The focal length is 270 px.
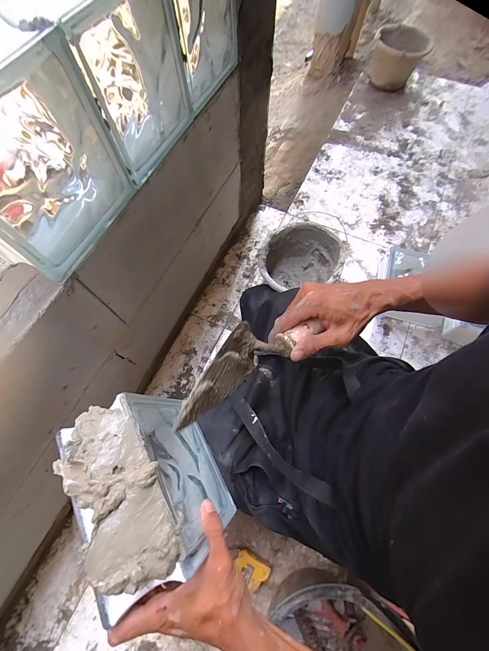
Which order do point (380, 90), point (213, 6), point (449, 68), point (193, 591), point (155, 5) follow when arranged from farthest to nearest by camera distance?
1. point (449, 68)
2. point (380, 90)
3. point (213, 6)
4. point (155, 5)
5. point (193, 591)

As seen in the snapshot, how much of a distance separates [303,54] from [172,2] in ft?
5.713

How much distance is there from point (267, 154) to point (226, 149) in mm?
666

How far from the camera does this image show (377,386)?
0.389 metres

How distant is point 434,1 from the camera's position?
136.3 centimetres

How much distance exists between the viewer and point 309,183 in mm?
1045

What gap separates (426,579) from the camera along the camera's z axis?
0.188 metres

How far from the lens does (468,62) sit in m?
1.323

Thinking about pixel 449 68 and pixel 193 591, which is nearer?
pixel 193 591

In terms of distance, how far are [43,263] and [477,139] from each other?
1.548 metres

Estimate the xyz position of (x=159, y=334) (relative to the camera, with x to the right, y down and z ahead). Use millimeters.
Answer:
(-235, 24, 753)

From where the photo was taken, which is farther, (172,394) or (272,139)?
(272,139)

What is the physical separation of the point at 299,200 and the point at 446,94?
33.53 inches

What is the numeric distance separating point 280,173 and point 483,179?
754 millimetres

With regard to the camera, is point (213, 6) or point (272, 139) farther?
point (272, 139)

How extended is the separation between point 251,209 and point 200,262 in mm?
360

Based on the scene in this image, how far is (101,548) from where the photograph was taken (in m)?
0.241

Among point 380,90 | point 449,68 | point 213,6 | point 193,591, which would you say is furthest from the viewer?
point 449,68

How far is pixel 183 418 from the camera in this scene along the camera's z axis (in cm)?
25.6

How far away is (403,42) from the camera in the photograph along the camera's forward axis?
100.8cm

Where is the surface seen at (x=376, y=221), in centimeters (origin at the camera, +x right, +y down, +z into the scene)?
(47.1, -37.1, 96.8)

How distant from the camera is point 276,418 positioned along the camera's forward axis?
48.6 centimetres

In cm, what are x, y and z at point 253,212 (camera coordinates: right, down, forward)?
(3.3, -41.5, 99.7)
